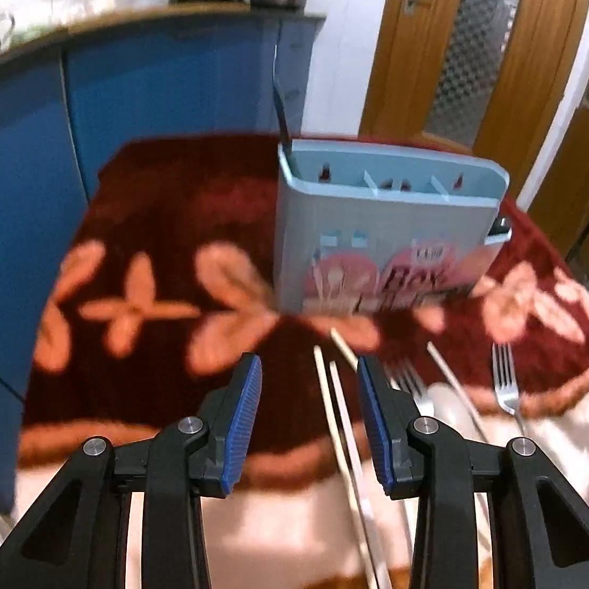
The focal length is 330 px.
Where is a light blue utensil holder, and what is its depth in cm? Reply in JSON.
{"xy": [382, 237], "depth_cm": 20.2}
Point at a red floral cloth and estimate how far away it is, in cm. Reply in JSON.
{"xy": [170, 243], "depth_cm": 27.4}
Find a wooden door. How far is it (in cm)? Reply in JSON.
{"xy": [474, 19], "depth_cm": 94.9}
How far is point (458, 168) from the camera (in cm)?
24.7
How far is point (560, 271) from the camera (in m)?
0.34
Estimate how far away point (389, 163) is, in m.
0.23
